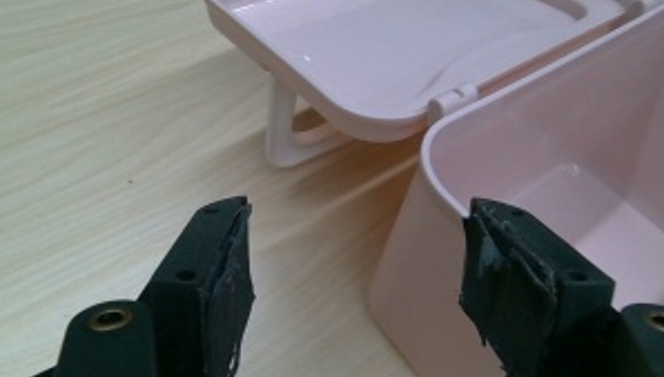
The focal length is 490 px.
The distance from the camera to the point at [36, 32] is 0.37 m.
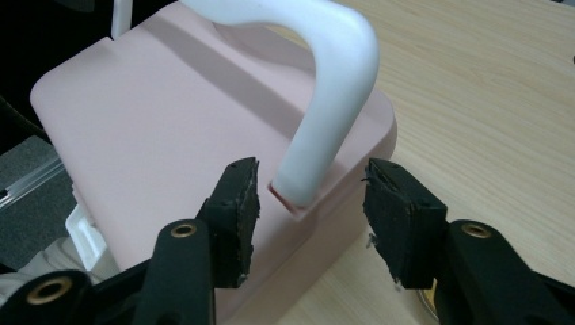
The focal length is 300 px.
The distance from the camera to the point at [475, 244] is 0.06 m.
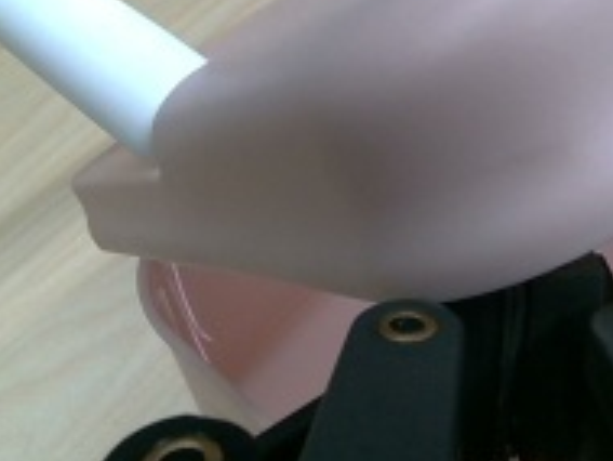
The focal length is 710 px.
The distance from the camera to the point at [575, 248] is 0.08 m.
